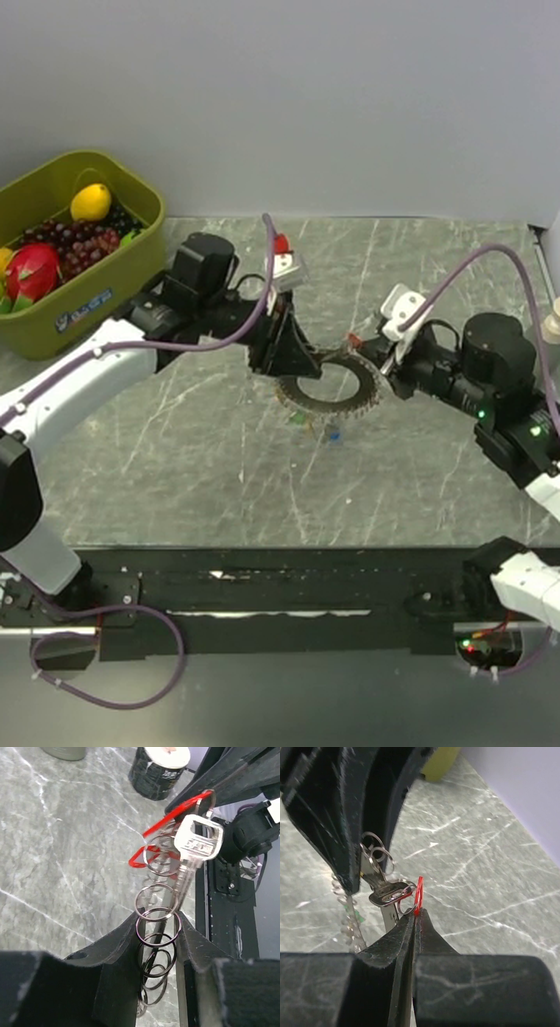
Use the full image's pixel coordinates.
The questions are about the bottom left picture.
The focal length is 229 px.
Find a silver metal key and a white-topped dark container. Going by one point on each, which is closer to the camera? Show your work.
Silver metal key: at (196, 846), depth: about 11.4 cm
White-topped dark container: at (158, 767), depth: about 42.9 cm
Depths: 11.4 < 42.9
Answer: silver metal key
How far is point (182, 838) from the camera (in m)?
0.114
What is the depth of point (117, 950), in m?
0.082
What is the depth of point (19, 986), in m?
0.031
